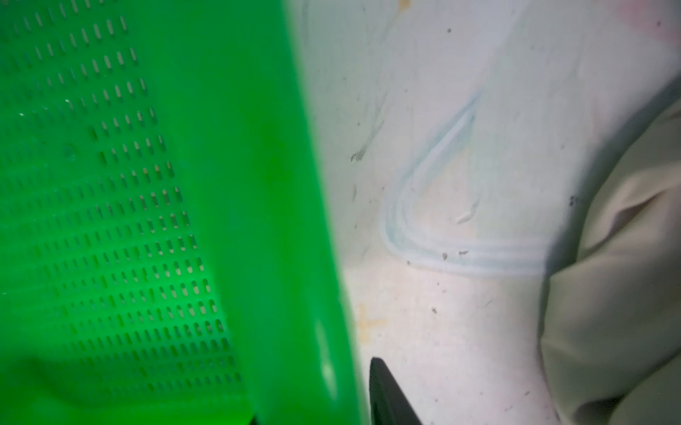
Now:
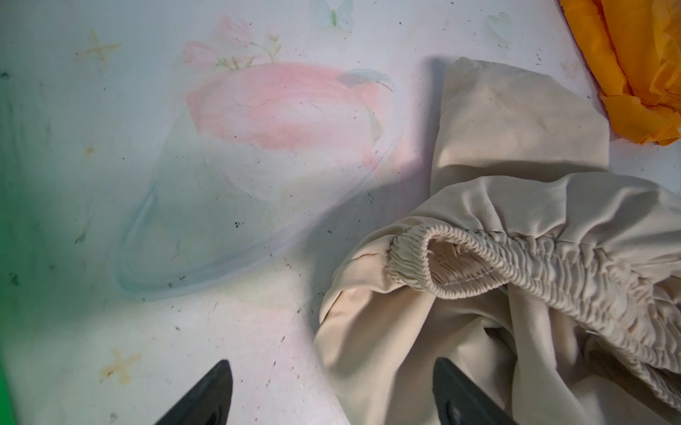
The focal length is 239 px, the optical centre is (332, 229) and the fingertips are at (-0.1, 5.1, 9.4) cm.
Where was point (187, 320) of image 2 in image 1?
[448, 305]
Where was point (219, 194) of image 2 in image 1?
[569, 142]
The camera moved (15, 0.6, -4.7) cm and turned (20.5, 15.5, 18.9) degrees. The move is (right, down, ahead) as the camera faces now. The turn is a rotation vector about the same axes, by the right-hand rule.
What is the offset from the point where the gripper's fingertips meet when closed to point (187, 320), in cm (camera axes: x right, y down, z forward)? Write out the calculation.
Same point in image 1: (448, 305)
Lens distortion: small
Corrected for the turn = (448, 305) rotated by (-20.5, -15.5, -18.9) degrees = (421, 362)
Disparity in x = 421 − 187 = 234 px
Pixels from centre = 421 − 332 = 89 px
Depth = (focal length × move right − pixels from centre × move ahead) ÷ disparity = (239 × 15 − 89 × (-4.7)) ÷ 234 = (3585 − (-418.3)) ÷ 234 = 4003.3 ÷ 234 = 17.1 cm
Right of the camera ≈ -10.3 cm
Down from the camera ≈ 6.0 cm
Offset = (right, down, depth) − fingertips = (-10.3, 6.0, 17.1) − (-0.1, 5.1, 9.4) = (-10.2, 0.9, 7.7) cm
Is that point where the fingertips would close? no
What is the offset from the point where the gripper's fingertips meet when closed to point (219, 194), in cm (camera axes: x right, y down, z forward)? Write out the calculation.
Same point in image 1: (569, 142)
Lens distortion: small
Corrected for the turn = (569, 142) rotated by (-20.5, -15.5, -18.9) degrees = (436, 192)
Disparity in x = 436 − 219 = 217 px
Pixels from centre = 436 − 332 = 104 px
Depth = (focal length × move right − pixels from centre × move ahead) ÷ disparity = (239 × 15 − 104 × (-4.7)) ÷ 217 = (3585 − (-488.8)) ÷ 217 = 4073.8 ÷ 217 = 18.8 cm
Right of the camera ≈ -8.9 cm
Down from the camera ≈ -2.6 cm
Offset = (right, down, depth) − fingertips = (-8.9, -2.6, 18.8) − (-0.1, 5.1, 9.4) = (-8.8, -7.7, 9.4) cm
Is that point where the fingertips would close? no
